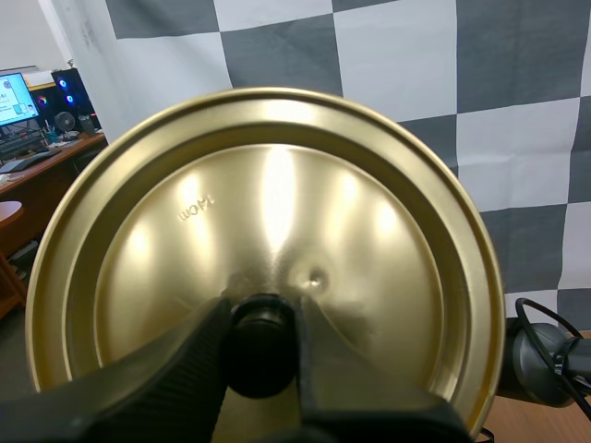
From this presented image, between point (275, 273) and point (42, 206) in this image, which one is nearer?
point (275, 273)

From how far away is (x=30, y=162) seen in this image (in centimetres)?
264.8

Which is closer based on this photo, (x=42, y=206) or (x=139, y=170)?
(x=139, y=170)

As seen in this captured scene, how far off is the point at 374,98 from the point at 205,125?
420mm

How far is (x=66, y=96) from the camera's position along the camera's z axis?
3.40 meters

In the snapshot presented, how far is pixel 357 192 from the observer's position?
5.83 inches

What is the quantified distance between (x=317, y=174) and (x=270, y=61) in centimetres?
41.4

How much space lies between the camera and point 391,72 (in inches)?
19.62

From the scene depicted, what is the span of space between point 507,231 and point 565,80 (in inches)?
8.88

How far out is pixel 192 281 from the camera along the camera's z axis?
14.4 centimetres

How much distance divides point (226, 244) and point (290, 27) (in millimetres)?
437

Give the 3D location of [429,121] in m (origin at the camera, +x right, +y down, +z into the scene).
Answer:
(0.185, -0.144, 0.520)

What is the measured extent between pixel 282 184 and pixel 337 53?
0.41 m

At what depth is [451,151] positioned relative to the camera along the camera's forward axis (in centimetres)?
53.4

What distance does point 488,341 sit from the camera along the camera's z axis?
0.14 meters

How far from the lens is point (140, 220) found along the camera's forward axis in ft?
0.48

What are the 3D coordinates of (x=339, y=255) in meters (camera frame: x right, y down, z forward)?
(0.015, 0.014, 0.146)

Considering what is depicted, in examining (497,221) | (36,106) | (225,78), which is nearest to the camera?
(225,78)

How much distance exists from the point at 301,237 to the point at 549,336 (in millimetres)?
218

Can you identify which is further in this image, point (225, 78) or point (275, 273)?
point (225, 78)

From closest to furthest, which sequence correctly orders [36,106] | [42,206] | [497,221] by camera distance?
[497,221] < [42,206] < [36,106]

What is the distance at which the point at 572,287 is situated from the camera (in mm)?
587

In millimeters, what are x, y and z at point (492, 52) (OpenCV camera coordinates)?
(254, -225, 473)
